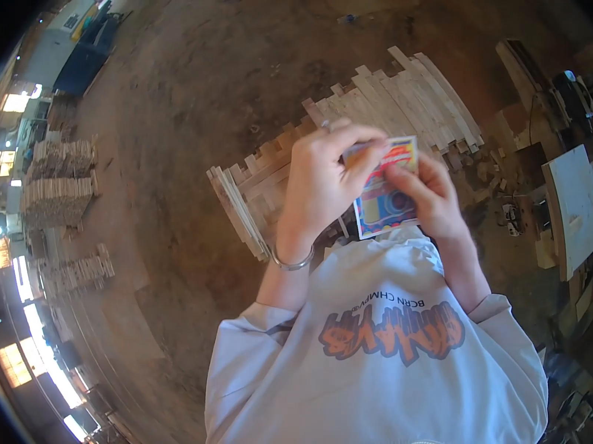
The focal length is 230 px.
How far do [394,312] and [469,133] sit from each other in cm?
80.1

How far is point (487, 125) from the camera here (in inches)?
40.28

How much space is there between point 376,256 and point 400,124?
1.865ft

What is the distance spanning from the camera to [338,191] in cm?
20.2

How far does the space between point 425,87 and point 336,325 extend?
88.4cm

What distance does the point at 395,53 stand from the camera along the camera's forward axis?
0.667 metres

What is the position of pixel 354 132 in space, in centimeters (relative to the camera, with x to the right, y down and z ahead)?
(5.4, -8.5, 19.7)

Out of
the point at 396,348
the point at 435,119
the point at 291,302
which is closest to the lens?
the point at 396,348

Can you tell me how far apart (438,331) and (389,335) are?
0.062 m

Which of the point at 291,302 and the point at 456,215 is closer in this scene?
the point at 456,215

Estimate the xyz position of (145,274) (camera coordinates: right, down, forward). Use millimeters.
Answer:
(-1465, 483, 1801)

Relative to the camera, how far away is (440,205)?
0.658 ft

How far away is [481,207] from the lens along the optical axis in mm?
1080

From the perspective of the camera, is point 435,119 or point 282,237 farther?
point 435,119

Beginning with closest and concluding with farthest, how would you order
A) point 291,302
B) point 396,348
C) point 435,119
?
point 396,348
point 291,302
point 435,119

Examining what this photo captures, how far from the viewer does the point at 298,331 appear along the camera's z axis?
0.953 ft

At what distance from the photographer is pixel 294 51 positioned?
1.345m

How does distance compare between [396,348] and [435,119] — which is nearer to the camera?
[396,348]

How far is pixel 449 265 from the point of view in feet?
0.892

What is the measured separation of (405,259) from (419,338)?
0.640 ft

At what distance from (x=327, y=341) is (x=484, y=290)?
268mm

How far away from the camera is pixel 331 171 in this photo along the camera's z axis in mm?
194

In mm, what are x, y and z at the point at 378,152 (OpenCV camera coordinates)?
(78, -68, 203)
